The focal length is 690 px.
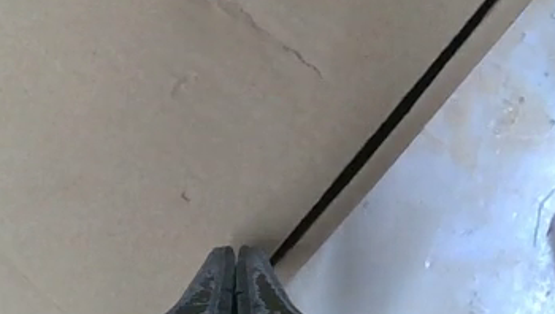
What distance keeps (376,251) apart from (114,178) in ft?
0.29

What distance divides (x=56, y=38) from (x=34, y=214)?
43 mm

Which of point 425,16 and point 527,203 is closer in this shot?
point 425,16

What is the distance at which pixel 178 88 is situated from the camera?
15.3 cm

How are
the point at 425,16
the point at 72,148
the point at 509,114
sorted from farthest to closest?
the point at 509,114 → the point at 72,148 → the point at 425,16

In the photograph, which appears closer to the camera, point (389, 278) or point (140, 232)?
point (140, 232)

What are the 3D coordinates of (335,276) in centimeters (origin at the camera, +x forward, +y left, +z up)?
(21.6, -1.8, -3.8)

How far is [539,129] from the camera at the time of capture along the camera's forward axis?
7.83 inches

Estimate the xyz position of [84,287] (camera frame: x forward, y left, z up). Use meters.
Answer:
(0.164, 0.047, -0.032)

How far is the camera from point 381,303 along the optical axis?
21.4cm

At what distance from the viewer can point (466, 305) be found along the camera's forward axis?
0.21 meters

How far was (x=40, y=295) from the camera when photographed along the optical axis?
0.546 ft

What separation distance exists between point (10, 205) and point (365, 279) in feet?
0.35

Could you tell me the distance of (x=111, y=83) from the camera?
157 millimetres

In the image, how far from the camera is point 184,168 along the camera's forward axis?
0.508ft

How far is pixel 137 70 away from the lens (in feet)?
0.51

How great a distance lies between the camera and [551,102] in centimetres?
19.8

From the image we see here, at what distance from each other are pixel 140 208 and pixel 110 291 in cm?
2.2

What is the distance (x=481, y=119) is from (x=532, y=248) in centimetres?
4.1

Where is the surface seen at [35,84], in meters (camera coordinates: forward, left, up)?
(0.161, 0.057, 0.017)

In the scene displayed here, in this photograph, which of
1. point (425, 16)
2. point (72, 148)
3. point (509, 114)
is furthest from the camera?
point (509, 114)

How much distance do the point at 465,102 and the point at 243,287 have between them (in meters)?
0.11
